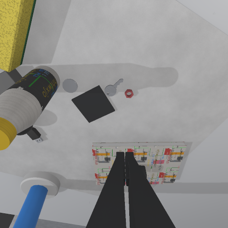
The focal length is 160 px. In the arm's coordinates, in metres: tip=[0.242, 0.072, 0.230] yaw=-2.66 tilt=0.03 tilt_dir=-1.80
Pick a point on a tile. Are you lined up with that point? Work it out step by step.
Tile: at (93, 104)
Where the gripper would land: (119, 91)
Gap right in the picture ≈ -0.044 m
Gap up in the picture ≈ -0.023 m
Picture right, in the arm's axes = (cos(yaw), sin(yaw)) = (cos(-2.66), sin(-2.66)) = (-0.886, -0.463)
Picture up, in the arm's axes = (-sin(yaw), cos(yaw)) = (0.463, -0.886)
Move = gap right × picture right + gap up × picture up = -0.044 × (-0.886, -0.463) + (-0.023) × (0.463, -0.886) = (0.028, 0.041) m
Goal = tip + move = (0.242, 0.072) + (0.028, 0.041) = (0.270, 0.113) m
Length of the move = √(0.028² + 0.041²) = 0.050 m
Lined up (within 0.02 m)? 0.050 ≥ 0.02, so no
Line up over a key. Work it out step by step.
Key: at (112, 88)
Where the gripper would land: (119, 91)
Gap right in the picture ≈ -0.012 m
Gap up in the picture ≈ 0.006 m
Picture right, in the arm's axes = (cos(yaw), sin(yaw)) = (cos(-2.66), sin(-2.66)) = (-0.886, -0.463)
Picture up, in the arm's axes = (-sin(yaw), cos(yaw)) = (0.463, -0.886)
Move = gap right × picture right + gap up × picture up = -0.012 × (-0.886, -0.463) + 0.006 × (0.463, -0.886) = (0.013, 0.000) m
Goal = tip + move = (0.242, 0.072) + (0.013, 0.000) = (0.255, 0.072) m
Length of the move = √(0.013² + 0.000²) = 0.013 m
Lined up before the move (within 0.02 m)? 0.013 < 0.02, so yes
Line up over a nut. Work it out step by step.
Nut: at (130, 95)
Where the gripper would land: (119, 91)
Gap right in the picture ≈ 0.019 m
Gap up in the picture ≈ -0.005 m
Picture right, in the arm's axes = (cos(yaw), sin(yaw)) = (cos(-2.66), sin(-2.66)) = (-0.886, -0.463)
Picture up, in the arm's axes = (-sin(yaw), cos(yaw)) = (0.463, -0.886)
Move = gap right × picture right + gap up × picture up = 0.019 × (-0.886, -0.463) + (-0.005) × (0.463, -0.886) = (-0.019, -0.004) m
Goal = tip + move = (0.242, 0.072) + (-0.019, -0.004) = (0.223, 0.068) m
Length of the move = √((-0.019)² + (-0.004)²) = 0.019 m
Lined up before the move (within 0.02 m)? 0.019 < 0.02, so yes
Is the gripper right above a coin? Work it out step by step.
Coin: at (70, 85)
Where the gripper would land: (119, 91)
Gap right in the picture ≈ -0.080 m
Gap up in the picture ≈ 0.010 m
Picture right, in the arm's axes = (cos(yaw), sin(yaw)) = (cos(-2.66), sin(-2.66)) = (-0.886, -0.463)
Picture up, in the arm's axes = (-sin(yaw), cos(yaw)) = (0.463, -0.886)
Move = gap right × picture right + gap up × picture up = -0.080 × (-0.886, -0.463) + 0.010 × (0.463, -0.886) = (0.076, 0.028) m
Goal = tip + move = (0.242, 0.072) + (0.076, 0.028) = (0.318, 0.100) m
Length of the move = √(0.076² + 0.028²) = 0.081 m
Lined up (within 0.02 m)? 0.081 ≥ 0.02, so no
